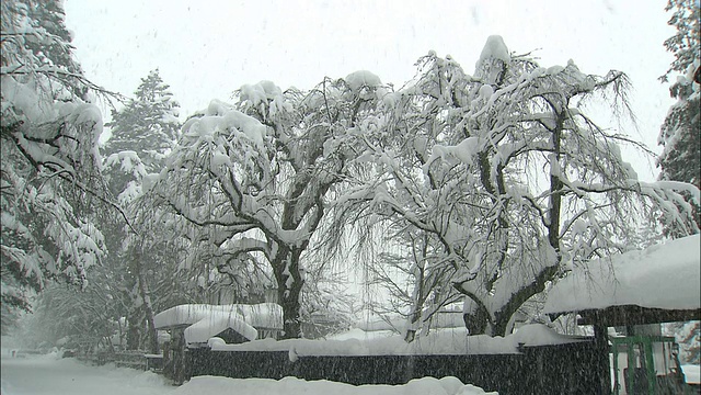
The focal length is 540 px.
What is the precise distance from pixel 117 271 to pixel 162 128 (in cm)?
826

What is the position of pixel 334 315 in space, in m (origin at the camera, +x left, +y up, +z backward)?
(0.84, -6.21, -28.38)

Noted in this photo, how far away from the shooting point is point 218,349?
14.2m

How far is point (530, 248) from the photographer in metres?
8.95

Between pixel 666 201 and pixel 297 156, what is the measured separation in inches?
330

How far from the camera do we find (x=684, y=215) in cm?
943

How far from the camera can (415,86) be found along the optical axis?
447 inches

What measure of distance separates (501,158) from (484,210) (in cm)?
129

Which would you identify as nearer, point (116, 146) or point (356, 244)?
point (356, 244)

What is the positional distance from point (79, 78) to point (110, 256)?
60.8 feet

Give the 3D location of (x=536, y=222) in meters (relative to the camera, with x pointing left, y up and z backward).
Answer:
(-3.31, -0.44, -9.61)

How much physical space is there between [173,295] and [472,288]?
16086mm

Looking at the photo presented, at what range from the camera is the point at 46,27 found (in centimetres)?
945

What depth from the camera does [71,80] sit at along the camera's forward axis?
745 cm

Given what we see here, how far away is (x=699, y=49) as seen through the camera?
387 inches

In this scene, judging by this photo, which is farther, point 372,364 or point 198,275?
point 198,275

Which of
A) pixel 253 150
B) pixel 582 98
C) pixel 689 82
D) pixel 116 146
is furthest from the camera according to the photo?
pixel 116 146

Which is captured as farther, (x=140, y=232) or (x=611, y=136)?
(x=140, y=232)

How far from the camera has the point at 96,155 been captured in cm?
740

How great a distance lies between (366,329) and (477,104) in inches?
438

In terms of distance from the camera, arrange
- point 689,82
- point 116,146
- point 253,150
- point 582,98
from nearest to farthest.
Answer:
point 582,98 → point 253,150 → point 689,82 → point 116,146

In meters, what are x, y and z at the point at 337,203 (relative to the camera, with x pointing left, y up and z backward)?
(0.24, -0.12, -10.34)

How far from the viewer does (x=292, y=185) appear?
44.0 feet
